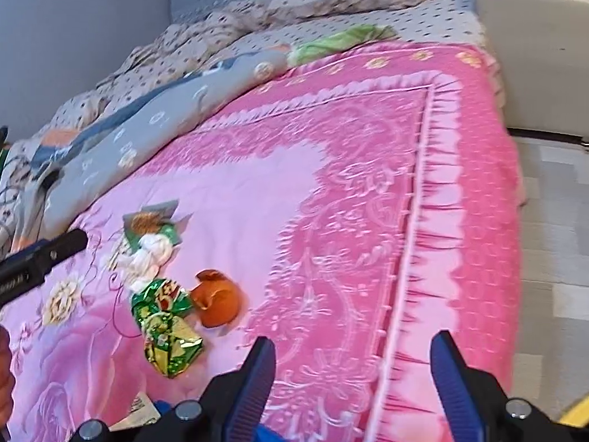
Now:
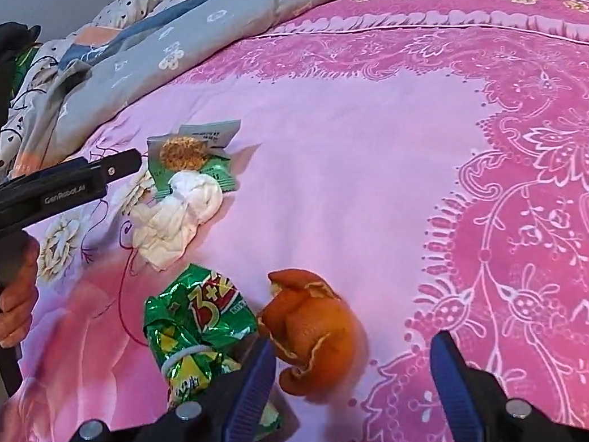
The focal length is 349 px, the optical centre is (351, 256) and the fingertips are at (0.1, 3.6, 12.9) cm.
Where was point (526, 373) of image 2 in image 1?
[326, 295]
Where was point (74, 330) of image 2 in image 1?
[83, 345]
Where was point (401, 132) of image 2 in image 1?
[271, 189]
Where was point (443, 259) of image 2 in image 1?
[285, 252]
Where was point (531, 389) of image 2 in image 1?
[329, 302]
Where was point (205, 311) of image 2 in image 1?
[165, 301]
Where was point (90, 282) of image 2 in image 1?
[90, 315]
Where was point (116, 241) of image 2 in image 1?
[107, 287]
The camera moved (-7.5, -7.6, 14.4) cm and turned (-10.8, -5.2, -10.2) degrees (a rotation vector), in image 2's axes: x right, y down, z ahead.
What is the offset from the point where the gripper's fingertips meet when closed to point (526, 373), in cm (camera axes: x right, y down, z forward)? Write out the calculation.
Same point in image 1: (326, 295)
Lens distortion: too large to triangulate
Estimated depth ~ 13.8 cm
Right of the camera ~ 8.0 cm
Down from the camera ~ 5.3 cm
Offset = (right, down, depth) - fingertips = (8.0, 5.3, 13.8) - (0.1, 3.6, 12.9) = (7.9, 1.7, 0.9) cm
Between the fingers? no
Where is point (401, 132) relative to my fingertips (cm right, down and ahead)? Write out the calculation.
Same point in image 1: (271, 189)
Lens distortion: too large to triangulate
Estimated depth ~ 24.6 cm
Right of the camera ~ 3.7 cm
Down from the camera ~ -9.2 cm
Offset = (right, down, depth) - fingertips = (3.7, -9.2, 24.6) - (0.1, 3.6, 12.9) = (3.6, -12.8, 11.7) cm
Between the fingers? no
